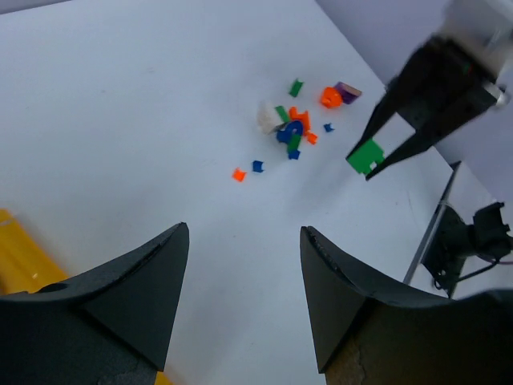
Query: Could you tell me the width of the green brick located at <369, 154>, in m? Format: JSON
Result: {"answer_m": 0.020}
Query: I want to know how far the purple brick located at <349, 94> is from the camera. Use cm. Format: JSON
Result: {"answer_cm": 65.3}
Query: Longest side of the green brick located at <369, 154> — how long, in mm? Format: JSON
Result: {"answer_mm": 33}
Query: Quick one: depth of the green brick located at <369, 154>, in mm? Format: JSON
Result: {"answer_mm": 318}
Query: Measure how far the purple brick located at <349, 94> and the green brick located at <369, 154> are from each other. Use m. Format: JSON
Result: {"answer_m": 0.383}
